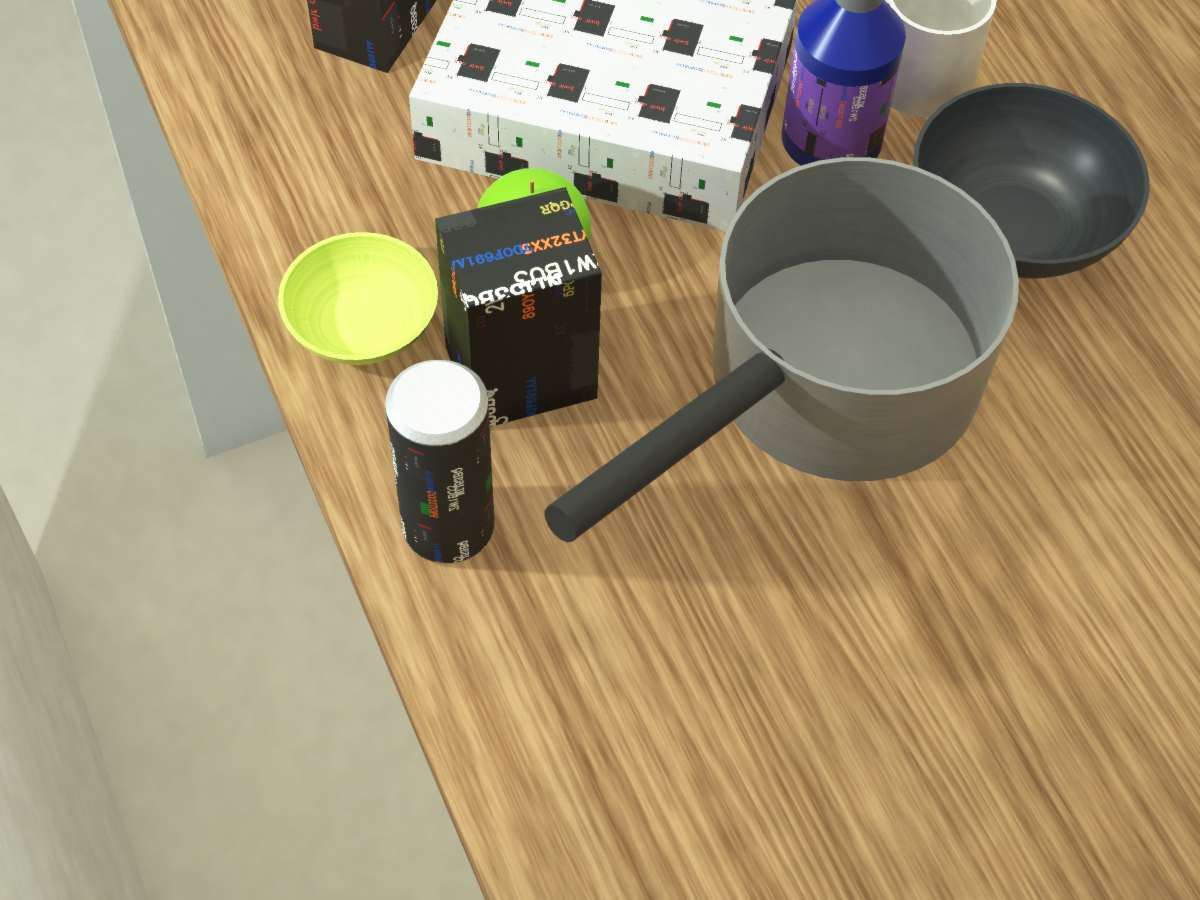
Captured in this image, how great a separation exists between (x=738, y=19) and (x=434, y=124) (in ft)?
0.69

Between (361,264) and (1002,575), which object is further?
(361,264)

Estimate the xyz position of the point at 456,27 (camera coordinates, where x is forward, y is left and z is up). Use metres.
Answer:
(1.211, 0.092, 0.272)

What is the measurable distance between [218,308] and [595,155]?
2.871 ft

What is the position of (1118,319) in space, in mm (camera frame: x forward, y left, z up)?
(1173, -323, 81)

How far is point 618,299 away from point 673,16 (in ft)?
0.65

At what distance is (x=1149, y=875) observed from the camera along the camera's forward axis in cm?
98.1

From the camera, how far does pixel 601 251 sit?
46.97 inches

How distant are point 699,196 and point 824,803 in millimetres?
396

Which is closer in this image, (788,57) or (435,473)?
(435,473)

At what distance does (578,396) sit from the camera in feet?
3.69

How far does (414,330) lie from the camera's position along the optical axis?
1142 mm

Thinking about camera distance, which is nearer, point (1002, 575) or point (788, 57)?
point (1002, 575)

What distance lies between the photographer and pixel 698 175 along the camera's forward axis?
116.5 centimetres

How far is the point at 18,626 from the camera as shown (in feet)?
5.04

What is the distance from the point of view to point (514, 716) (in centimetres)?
102.1

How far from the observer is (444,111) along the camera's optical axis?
3.878 ft
